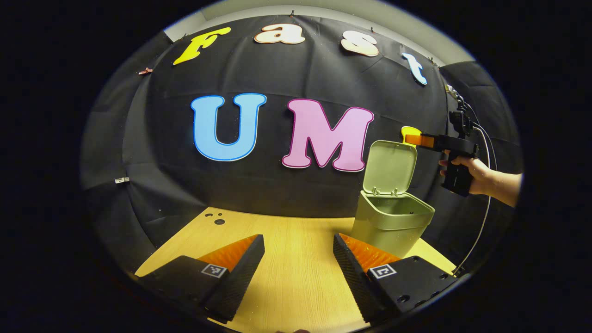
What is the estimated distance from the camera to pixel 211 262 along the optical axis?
0.250 ft

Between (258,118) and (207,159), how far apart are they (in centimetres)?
30.0

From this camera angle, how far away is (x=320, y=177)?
24.66 inches

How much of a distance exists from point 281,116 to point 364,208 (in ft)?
1.524

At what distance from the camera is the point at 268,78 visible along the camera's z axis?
471 mm

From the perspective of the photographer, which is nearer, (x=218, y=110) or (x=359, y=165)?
(x=218, y=110)

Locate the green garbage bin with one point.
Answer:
[391,226]

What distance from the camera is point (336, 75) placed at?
47.8 centimetres

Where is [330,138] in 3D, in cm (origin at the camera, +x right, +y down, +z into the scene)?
(13.9, -14.8, 56.7)

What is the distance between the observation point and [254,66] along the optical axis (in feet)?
1.456

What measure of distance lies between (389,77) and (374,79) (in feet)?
0.343

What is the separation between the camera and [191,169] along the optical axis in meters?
0.574

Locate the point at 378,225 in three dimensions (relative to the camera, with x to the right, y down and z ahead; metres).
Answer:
(0.189, 0.139, 0.281)

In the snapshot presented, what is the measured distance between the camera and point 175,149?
1.726 ft

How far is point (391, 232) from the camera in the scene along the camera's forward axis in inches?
10.48

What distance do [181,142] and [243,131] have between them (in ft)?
1.061

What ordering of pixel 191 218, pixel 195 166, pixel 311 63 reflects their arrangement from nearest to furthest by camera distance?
1. pixel 311 63
2. pixel 195 166
3. pixel 191 218

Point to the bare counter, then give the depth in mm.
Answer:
(296,282), 318 mm

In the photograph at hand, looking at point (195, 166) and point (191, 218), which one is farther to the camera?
point (191, 218)
